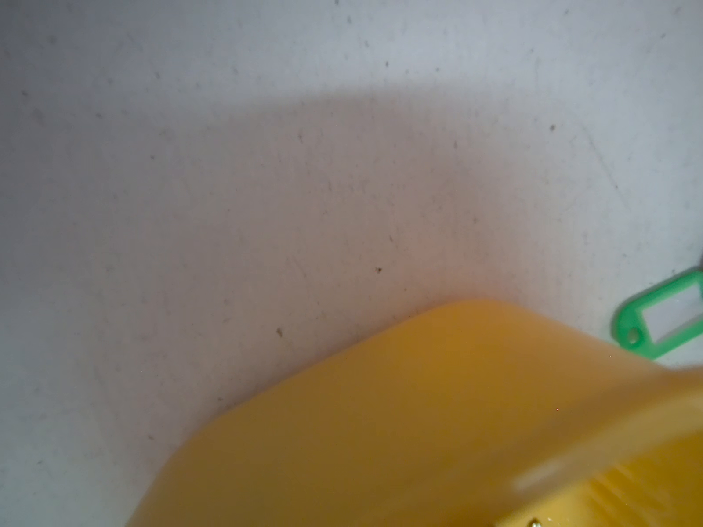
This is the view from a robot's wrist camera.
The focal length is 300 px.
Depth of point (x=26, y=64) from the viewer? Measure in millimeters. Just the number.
69

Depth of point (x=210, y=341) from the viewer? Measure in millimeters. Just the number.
90

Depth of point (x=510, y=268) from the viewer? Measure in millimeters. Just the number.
99

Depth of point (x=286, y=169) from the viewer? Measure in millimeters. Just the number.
82

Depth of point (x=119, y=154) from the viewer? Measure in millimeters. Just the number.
76

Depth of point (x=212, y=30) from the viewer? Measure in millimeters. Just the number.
73

